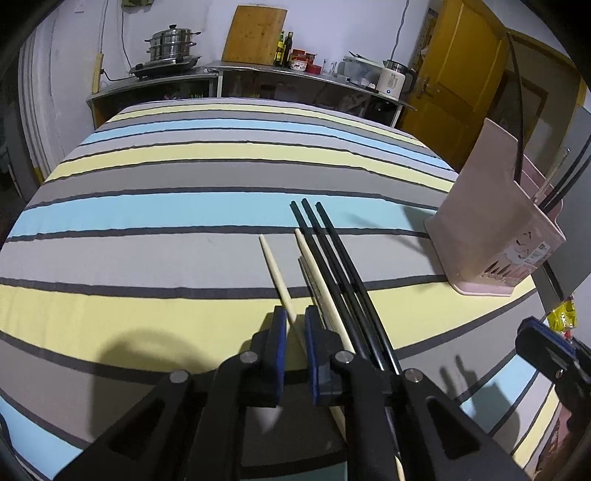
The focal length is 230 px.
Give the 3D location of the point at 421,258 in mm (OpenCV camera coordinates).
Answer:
(114, 4, 178)

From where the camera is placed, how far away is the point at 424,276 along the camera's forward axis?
166 mm

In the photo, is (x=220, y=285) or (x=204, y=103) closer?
(x=220, y=285)

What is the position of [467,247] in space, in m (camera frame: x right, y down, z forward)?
(0.150, -0.005, 0.152)

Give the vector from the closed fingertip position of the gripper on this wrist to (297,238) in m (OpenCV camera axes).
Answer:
(0.004, -0.046, 0.034)

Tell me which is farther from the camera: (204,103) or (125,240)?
(204,103)

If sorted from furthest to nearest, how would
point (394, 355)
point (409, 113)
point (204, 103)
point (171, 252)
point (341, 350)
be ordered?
point (409, 113) > point (204, 103) > point (171, 252) > point (394, 355) > point (341, 350)

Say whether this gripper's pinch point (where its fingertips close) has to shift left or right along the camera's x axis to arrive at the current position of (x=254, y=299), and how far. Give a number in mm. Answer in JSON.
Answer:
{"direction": "left", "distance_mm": 21}

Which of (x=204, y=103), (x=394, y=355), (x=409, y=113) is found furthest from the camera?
(x=409, y=113)

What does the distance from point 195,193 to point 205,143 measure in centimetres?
10.5

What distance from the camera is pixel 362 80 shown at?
1.027 meters

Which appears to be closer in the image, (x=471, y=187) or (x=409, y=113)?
(x=471, y=187)

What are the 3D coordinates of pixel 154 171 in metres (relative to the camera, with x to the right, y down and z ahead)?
(-0.137, -0.081, 0.187)

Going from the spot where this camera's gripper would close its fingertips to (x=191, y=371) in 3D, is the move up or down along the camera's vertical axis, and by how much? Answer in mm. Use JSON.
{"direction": "down", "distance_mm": 24}

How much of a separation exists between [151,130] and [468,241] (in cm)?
40.9

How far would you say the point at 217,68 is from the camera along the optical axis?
2.417 ft

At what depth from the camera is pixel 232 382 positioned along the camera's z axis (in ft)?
0.211

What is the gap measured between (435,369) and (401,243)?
0.110 meters

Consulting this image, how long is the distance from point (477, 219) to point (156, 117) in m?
0.463

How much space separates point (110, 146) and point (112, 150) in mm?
18

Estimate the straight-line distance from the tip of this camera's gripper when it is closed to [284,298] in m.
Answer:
0.009

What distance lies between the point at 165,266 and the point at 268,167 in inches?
5.64

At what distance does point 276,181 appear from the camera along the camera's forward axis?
0.205 metres

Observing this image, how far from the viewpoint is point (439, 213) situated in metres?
0.194

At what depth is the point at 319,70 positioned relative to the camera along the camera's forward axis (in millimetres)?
1043

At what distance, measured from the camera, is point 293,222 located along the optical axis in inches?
6.85

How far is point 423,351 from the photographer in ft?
0.402
